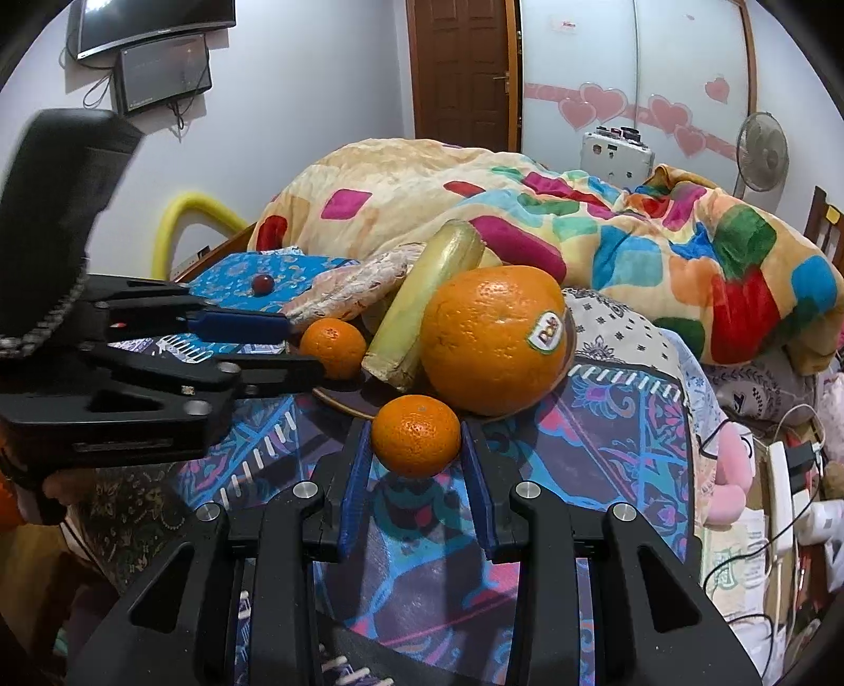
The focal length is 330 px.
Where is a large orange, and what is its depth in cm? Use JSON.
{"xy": [494, 341], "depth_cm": 12.0}
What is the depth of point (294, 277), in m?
0.317
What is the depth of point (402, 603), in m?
0.102
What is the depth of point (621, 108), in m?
1.150
